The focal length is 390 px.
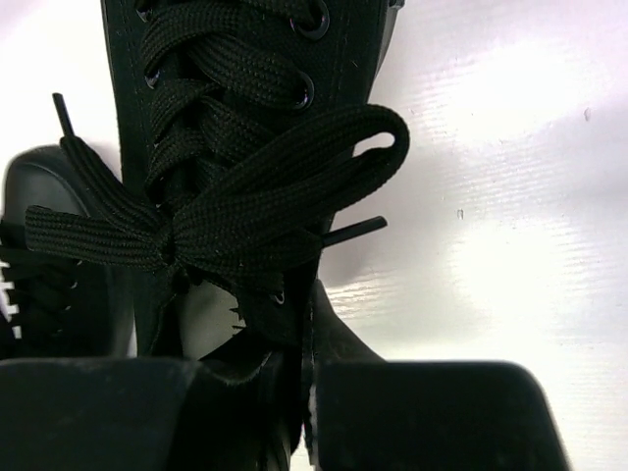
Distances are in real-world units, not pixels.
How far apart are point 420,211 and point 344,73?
150 mm

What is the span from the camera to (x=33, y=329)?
29.0cm

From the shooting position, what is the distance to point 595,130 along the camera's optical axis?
0.666ft

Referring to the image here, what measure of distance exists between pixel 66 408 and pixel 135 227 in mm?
65

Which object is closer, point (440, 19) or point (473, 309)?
point (440, 19)

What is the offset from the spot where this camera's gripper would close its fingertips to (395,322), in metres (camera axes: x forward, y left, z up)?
(0.103, -0.057, -0.035)

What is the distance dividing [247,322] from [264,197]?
30mm

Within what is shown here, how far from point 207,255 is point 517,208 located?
7.66 inches

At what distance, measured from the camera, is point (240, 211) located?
0.279 feet

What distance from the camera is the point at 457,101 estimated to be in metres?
0.217

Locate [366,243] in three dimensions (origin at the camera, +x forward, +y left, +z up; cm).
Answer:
(24.7, -3.2, -0.4)

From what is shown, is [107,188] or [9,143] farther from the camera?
[9,143]

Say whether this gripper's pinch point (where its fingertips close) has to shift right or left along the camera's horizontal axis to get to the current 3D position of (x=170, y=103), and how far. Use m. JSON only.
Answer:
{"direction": "left", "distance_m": 0.031}

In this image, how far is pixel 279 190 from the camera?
86 millimetres

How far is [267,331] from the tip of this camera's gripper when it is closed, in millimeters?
59

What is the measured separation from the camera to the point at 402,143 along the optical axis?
9.2cm

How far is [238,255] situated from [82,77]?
26.5 cm

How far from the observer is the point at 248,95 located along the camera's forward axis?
0.092 meters

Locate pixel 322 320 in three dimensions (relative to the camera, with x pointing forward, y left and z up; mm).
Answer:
(99, -2, -21)

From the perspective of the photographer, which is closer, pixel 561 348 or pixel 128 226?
pixel 128 226

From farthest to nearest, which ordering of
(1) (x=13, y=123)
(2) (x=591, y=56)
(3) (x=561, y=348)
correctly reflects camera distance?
1. (1) (x=13, y=123)
2. (3) (x=561, y=348)
3. (2) (x=591, y=56)

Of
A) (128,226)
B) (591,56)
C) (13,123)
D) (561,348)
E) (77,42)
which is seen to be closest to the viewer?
(128,226)

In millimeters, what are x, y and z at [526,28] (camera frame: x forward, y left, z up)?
(201, -111, 110)

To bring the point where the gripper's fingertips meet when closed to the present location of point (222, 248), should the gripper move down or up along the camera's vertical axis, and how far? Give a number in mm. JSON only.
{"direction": "up", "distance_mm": 17}

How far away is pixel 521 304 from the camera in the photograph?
23.0 centimetres

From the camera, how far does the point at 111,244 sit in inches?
3.61

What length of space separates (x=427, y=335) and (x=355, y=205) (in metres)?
0.095
